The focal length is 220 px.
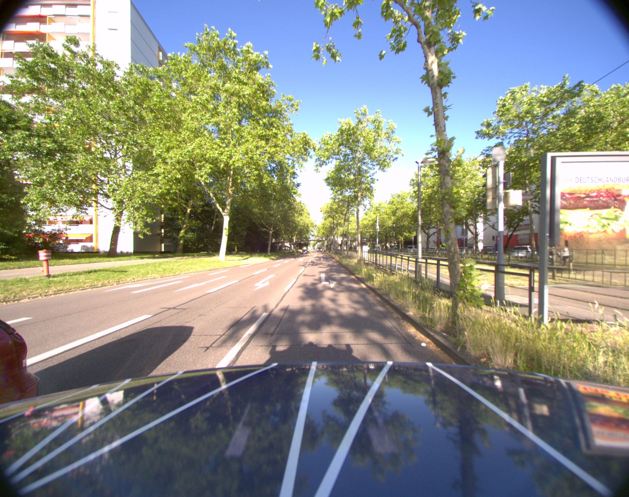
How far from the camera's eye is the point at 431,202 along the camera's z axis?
31.3m

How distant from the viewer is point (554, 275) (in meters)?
3.18

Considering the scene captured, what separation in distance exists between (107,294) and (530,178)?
1126 inches

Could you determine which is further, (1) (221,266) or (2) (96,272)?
(1) (221,266)

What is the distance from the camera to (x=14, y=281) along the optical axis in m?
9.22

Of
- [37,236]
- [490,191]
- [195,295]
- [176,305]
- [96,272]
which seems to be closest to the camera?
[490,191]

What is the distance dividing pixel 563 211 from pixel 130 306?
10533 millimetres

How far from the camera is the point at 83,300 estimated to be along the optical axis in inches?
319

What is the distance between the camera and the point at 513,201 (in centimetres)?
543

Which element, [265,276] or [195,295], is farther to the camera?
[265,276]

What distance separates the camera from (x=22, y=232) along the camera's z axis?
1411 cm

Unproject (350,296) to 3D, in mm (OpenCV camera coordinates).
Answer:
(1222, 1635, 7657)

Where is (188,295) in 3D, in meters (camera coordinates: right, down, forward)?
(-4.95, 1.83, 8.69)

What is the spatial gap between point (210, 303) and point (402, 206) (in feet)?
130

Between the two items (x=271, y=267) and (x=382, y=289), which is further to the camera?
(x=271, y=267)

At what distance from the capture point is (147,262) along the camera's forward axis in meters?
18.2

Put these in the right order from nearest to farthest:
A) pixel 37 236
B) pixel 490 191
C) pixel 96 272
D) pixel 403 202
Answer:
pixel 490 191
pixel 96 272
pixel 37 236
pixel 403 202

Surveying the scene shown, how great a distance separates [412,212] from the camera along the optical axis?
127ft

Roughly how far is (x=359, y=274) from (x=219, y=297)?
657cm

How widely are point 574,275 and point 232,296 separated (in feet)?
28.2

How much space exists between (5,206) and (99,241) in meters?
25.5

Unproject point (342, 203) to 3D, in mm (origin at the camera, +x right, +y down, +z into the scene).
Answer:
(3314, -5387, 26881)

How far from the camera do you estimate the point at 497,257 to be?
5596 mm
